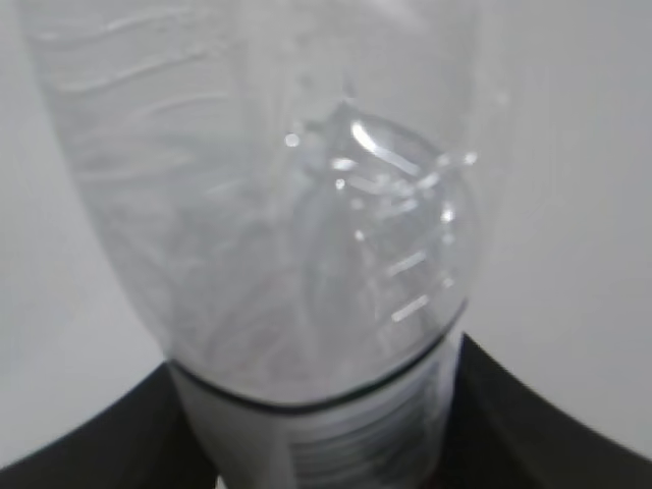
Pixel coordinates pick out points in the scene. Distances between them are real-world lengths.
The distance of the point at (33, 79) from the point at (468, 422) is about 13.6 inches.
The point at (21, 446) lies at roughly 11.6 inches from the camera.
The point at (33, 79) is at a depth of 12.7 inches.
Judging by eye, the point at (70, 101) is 12.7 inches from the camera.
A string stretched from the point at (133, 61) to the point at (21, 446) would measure 9.6 inches.
